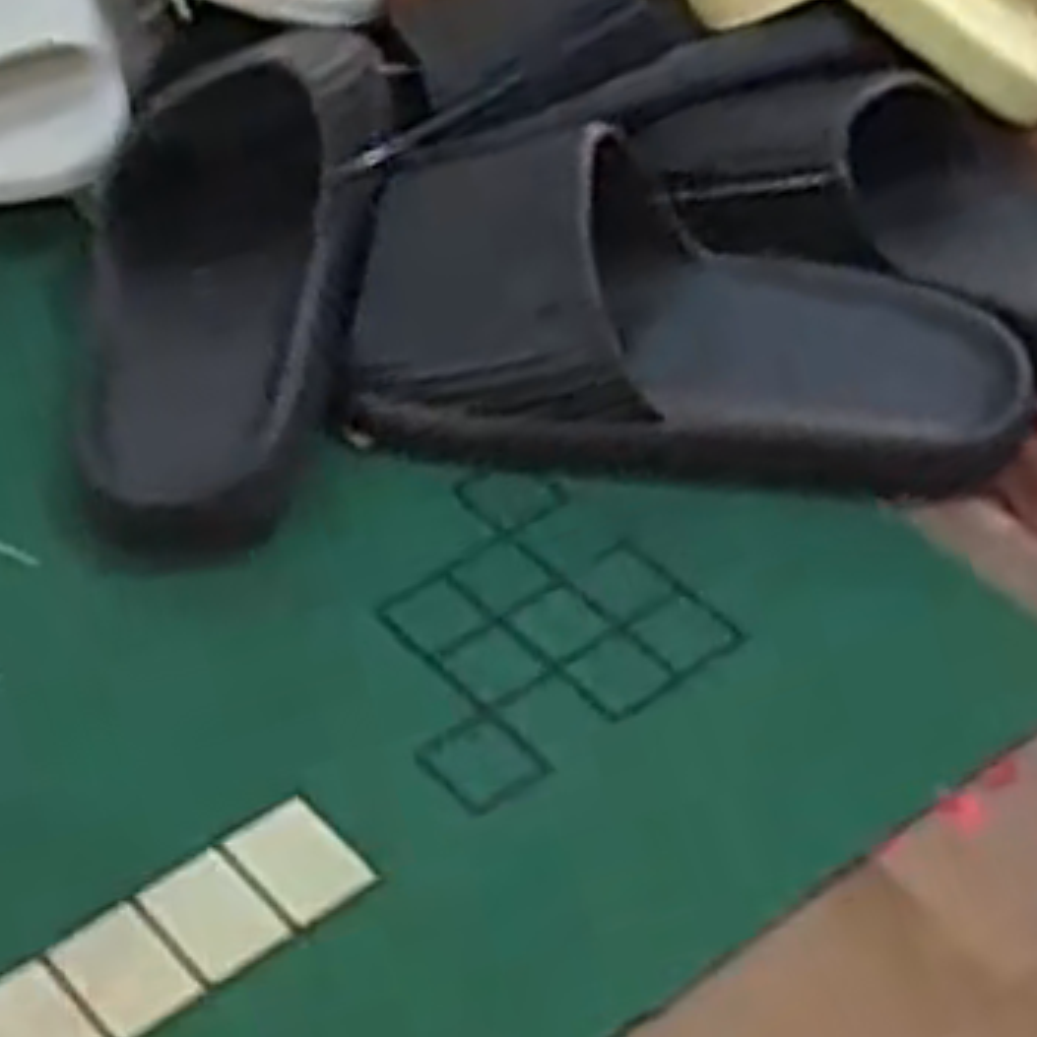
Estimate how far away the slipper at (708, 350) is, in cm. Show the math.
Edges: (350, 315), (1031, 368)
Physical size across the view ~ 23.7 cm
Size in pixels = sqrt((1031 - 350)**2 + (368 - 315)**2) = 683 px
Focal length ~ 1900 px
Distance = focal length * physical size / size in pixels = 1900 * 23.7 / 683 = 65.9 cm
